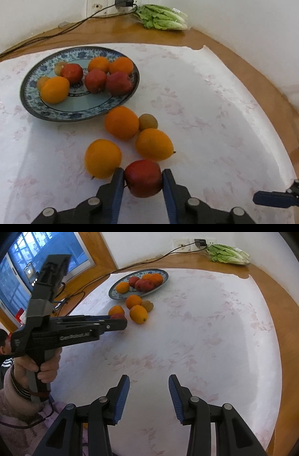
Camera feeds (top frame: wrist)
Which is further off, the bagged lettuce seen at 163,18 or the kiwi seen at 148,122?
The bagged lettuce
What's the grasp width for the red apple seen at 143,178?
Approximately 28 millimetres
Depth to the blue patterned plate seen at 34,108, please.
Approximately 150 millimetres
